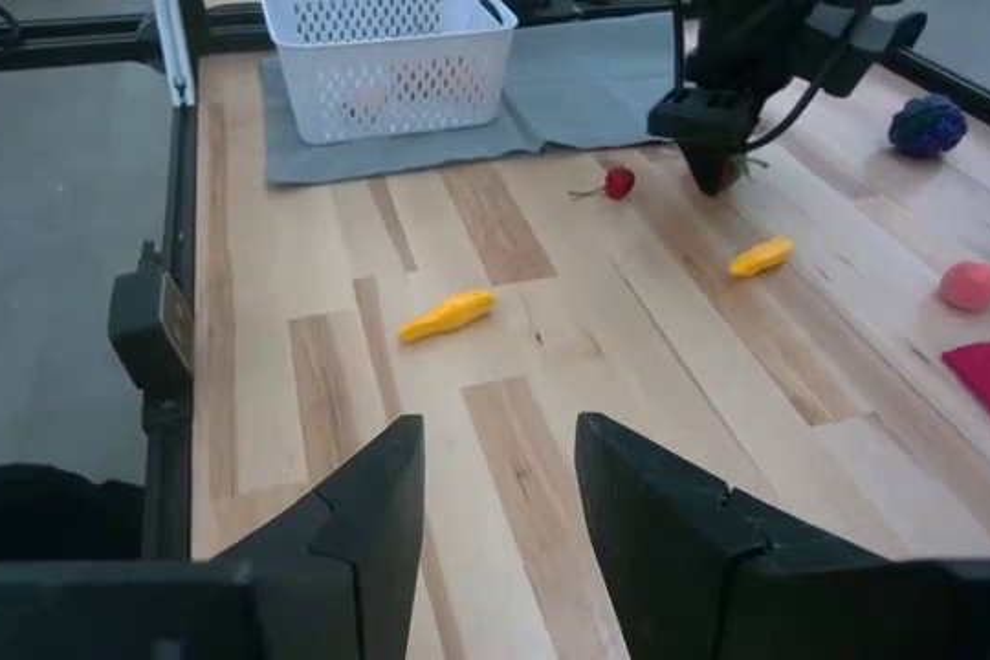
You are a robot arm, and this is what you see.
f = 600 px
Someone wants to drag the pink ball to the small red fruit at [620, 176]. Do they drag it right or left in the picture? left
From the pink ball, which vertical direction in the image leads to the small red fruit at [620, 176]? Say up or down. up
